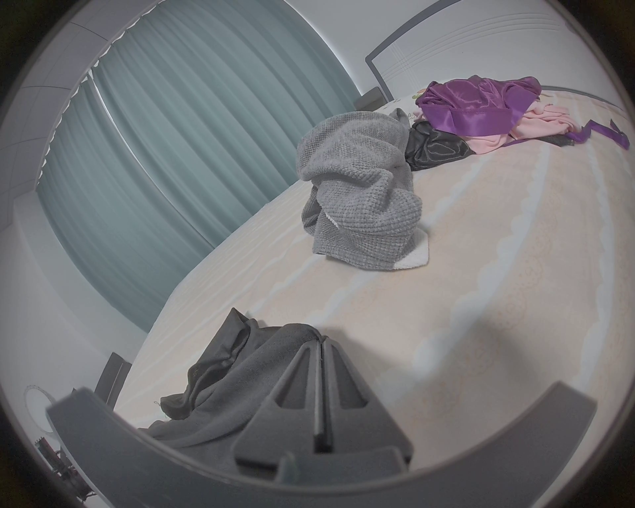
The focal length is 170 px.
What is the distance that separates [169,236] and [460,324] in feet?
5.584

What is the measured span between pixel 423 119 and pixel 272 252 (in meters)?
0.358

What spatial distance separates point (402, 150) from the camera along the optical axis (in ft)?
0.666

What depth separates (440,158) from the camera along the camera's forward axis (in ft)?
0.625

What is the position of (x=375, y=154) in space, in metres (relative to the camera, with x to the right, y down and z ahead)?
(0.055, -0.094, 0.144)

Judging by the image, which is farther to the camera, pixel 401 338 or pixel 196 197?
pixel 196 197

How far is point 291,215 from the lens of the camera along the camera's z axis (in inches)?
16.24

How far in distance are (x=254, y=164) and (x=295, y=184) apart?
0.486m

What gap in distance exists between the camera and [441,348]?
7.1cm

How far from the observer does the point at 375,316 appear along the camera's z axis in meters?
0.109

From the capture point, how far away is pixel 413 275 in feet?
0.371

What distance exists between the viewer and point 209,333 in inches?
8.81

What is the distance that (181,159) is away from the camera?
93.6 cm

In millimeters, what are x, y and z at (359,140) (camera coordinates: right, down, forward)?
(44, -118, 155)

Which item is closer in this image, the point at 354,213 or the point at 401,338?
the point at 401,338

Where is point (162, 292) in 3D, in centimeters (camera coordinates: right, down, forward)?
(-157.2, 39.1, 135.0)

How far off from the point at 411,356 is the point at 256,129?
4.580 ft

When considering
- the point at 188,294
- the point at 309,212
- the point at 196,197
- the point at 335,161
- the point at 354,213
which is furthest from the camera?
the point at 196,197

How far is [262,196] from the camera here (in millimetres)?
1221

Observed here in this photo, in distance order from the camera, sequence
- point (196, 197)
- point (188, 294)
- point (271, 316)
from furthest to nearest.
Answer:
point (196, 197), point (188, 294), point (271, 316)

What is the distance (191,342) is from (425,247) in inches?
14.35

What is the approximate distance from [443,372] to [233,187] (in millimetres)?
1381

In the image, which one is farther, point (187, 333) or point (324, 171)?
point (187, 333)
